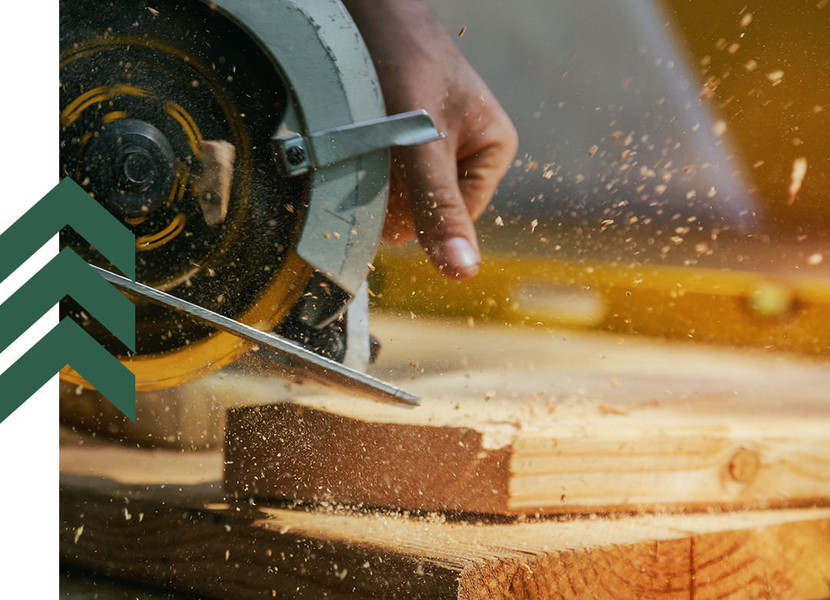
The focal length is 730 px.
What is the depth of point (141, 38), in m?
0.314
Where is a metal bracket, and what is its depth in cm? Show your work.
Location: (353, 141)
Opposite edges: (275, 155), (434, 125)
Span in pixels = sqrt((434 - 275)^2 + (155 - 125)^2) = 162 px
True span: about 7.0 cm
Distance from the camera = focal length * true span / span in pixels = 730 * 7.0 / 162 = 31.5 cm
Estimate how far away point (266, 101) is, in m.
0.317
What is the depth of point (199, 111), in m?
0.320
